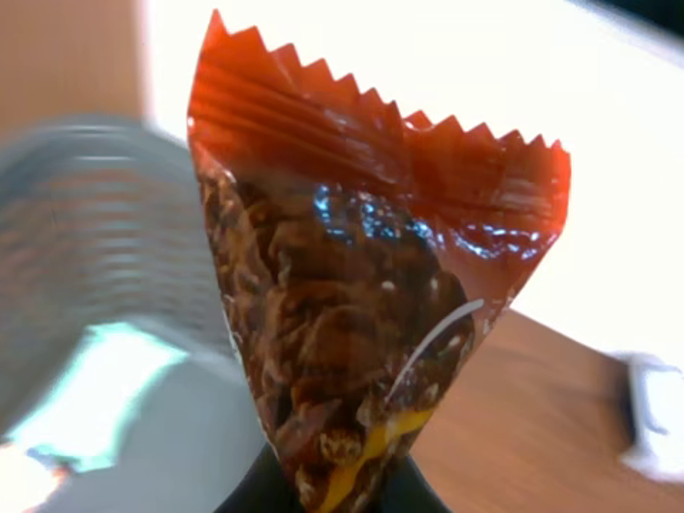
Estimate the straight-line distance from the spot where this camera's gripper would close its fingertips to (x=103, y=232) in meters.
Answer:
0.37

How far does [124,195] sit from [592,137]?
0.45 m

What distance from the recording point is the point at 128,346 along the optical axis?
470 mm

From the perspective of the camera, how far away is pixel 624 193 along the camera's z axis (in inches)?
19.86

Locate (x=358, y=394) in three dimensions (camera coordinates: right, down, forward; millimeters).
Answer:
(2, 20, 69)

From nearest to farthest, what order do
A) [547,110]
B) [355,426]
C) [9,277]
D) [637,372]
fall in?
[355,426]
[9,277]
[547,110]
[637,372]

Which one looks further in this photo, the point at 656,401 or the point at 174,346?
the point at 656,401

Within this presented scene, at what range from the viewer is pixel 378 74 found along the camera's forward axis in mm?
528

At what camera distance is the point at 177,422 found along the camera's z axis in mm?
458

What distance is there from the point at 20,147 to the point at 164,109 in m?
0.42

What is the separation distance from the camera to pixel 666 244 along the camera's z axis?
1.725 ft

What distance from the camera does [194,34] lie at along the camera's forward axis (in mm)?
589

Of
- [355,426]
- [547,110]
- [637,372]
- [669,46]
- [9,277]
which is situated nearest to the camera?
[355,426]

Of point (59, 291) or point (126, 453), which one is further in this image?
point (126, 453)

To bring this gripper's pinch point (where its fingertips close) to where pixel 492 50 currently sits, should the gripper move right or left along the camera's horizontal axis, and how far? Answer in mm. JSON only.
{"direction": "right", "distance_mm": 152}

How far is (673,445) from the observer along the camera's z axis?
559mm

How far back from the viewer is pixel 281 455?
6.7cm

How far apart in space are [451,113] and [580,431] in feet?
1.43

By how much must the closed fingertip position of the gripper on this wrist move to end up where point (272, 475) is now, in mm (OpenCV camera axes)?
(-5, -4, -32)

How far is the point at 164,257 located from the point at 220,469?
21.2 centimetres

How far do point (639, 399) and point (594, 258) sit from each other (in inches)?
8.37

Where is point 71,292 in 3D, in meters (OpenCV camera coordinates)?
(-0.239, 0.032, 0.400)

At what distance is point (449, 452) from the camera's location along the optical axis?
0.55 m

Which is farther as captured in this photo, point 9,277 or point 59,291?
point 59,291

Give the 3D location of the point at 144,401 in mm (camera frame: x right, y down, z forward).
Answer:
(-198, 145, 454)

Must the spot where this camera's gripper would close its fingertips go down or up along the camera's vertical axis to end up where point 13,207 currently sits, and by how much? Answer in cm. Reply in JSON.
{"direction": "up", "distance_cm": 6.7}

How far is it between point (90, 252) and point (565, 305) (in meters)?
0.59
